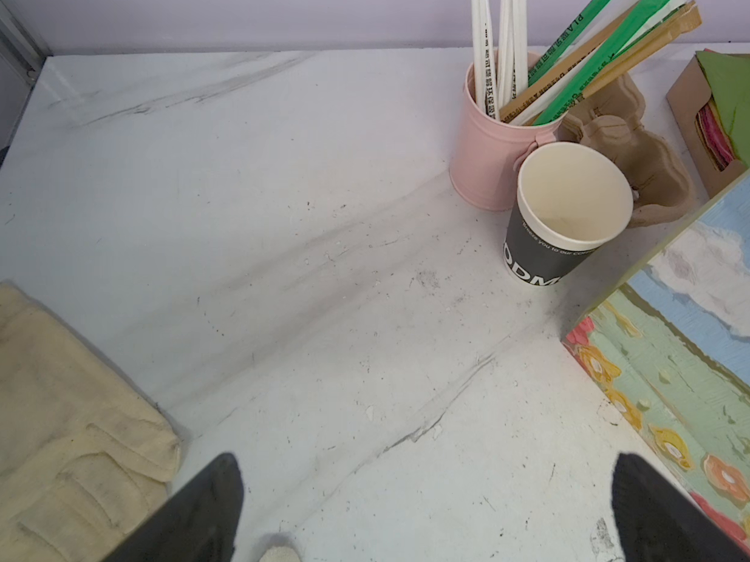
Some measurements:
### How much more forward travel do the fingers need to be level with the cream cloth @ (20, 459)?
Approximately 0.139 meters.

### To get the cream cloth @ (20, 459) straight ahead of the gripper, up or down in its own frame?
Down.

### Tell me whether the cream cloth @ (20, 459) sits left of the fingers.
yes

